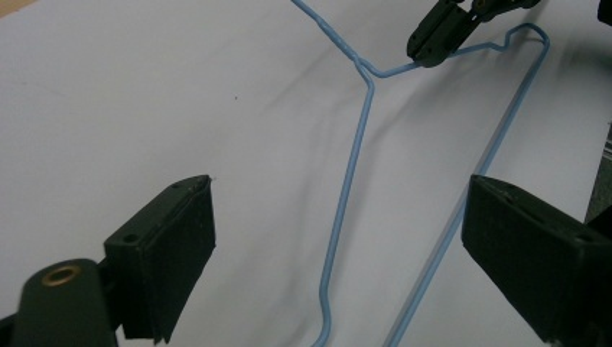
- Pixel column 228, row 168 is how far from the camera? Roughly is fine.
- Roughly 8in.
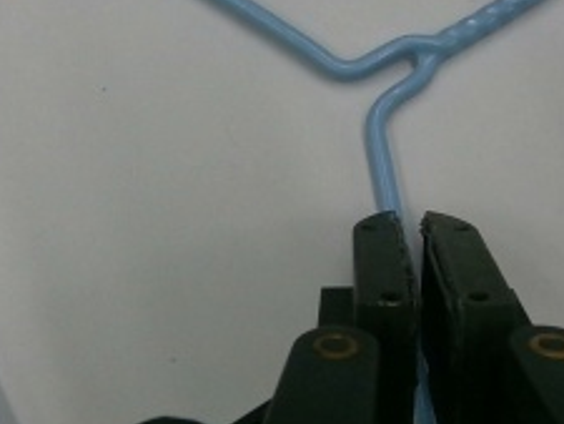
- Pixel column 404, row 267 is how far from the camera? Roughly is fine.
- Roughly 3in.
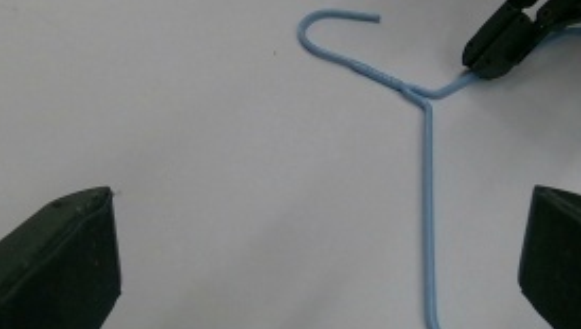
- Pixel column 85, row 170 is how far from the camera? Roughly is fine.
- Roughly 9in.
